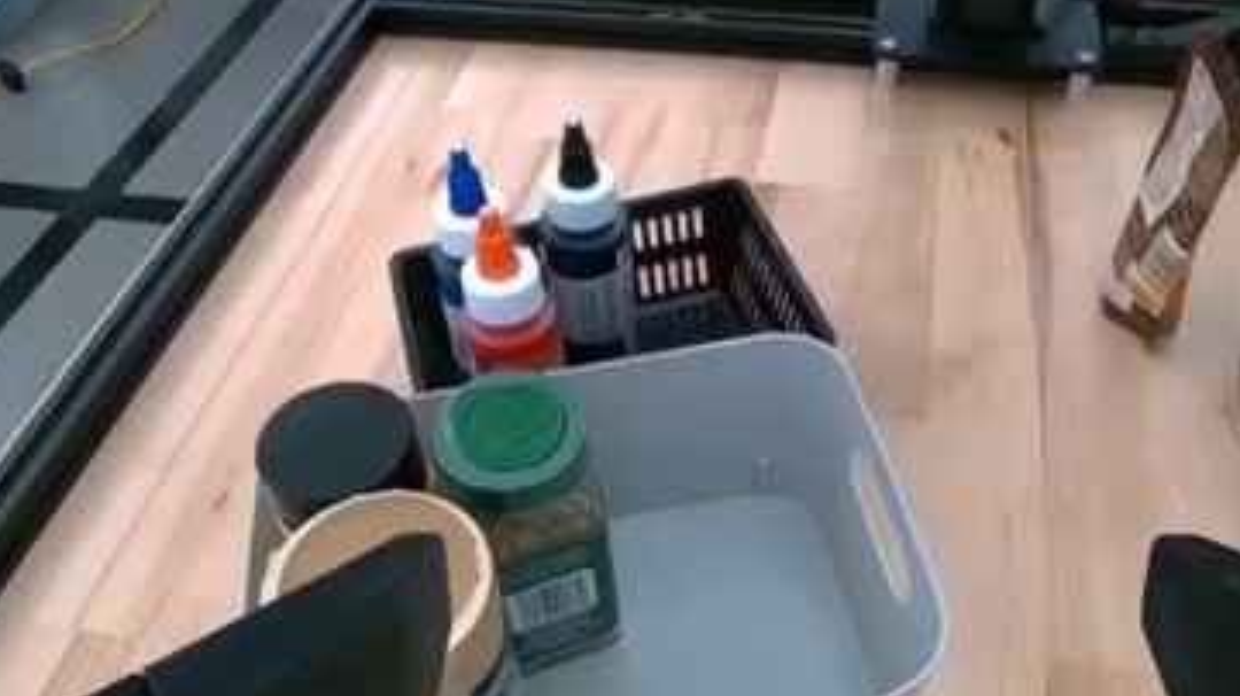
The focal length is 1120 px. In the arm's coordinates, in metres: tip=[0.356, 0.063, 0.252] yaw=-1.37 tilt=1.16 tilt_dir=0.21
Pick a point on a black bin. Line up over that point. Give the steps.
Black bin: pixel (749, 270)
Going straight down, the gripper lands: below the picture
Error right in the picture ≈ 0.002 m
Error up in the picture ≈ 0.323 m
Picture right, in the arm's axes = (cos(yaw), sin(yaw)) = (cos(-1.37), sin(-1.37)) = (0.199, -0.980)
Picture up, in the arm's axes = (-sin(yaw), cos(yaw)) = (0.980, 0.199)
Move = error right * picture right + error up * picture up = 0.002 * (0.199, -0.980) + 0.323 * (0.980, 0.199) = (0.317, 0.062) m
New position = tip + move = (0.356, 0.063) + (0.317, 0.062) = (0.673, 0.125) m
Length of the move = sqrt(0.317^2 + 0.062^2) = 0.323 m
Lined up to begin with (within 0.02 m)? 0.323 >= 0.02, so no
